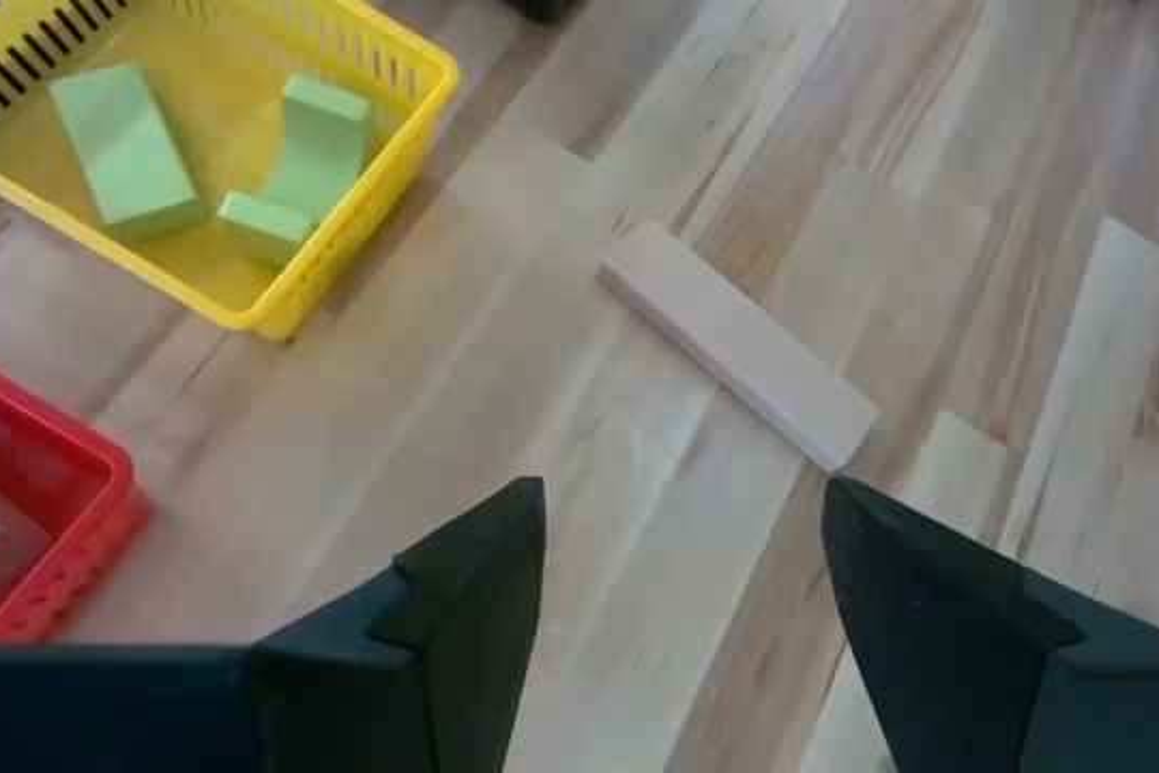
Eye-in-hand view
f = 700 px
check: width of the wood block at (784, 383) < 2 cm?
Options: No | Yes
No
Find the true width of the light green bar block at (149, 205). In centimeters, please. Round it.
3 cm.
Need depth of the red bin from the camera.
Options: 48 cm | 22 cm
22 cm
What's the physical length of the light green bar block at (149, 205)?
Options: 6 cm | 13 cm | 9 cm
6 cm
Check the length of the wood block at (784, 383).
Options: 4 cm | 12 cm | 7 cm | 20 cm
12 cm
